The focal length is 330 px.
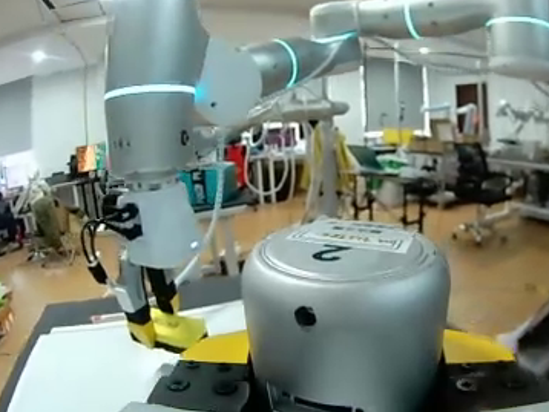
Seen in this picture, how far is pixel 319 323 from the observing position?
6.3 centimetres

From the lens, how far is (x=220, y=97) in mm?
360

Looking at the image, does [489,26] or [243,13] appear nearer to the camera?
[489,26]

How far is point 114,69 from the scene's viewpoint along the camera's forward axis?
26.6 centimetres

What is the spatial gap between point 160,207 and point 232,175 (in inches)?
50.79

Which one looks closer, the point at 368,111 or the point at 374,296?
the point at 374,296

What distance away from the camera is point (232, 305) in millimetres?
540

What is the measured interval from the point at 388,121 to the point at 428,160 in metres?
1.15

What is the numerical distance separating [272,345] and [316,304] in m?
0.02

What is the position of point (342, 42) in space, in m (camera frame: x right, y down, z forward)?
(0.124, -0.333, 0.588)

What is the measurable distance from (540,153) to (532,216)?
851mm

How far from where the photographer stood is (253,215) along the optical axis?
4.20 metres

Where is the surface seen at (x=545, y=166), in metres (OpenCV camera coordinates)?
(2.298, -0.338, 2.070)

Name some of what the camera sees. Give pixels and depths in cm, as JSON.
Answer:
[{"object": "probe", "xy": [347, 320], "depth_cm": 6.1}]

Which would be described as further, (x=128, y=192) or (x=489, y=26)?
(x=489, y=26)

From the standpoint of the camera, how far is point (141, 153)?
0.28 meters

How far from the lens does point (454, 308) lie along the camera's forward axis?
1614mm

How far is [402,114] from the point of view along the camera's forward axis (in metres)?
4.52
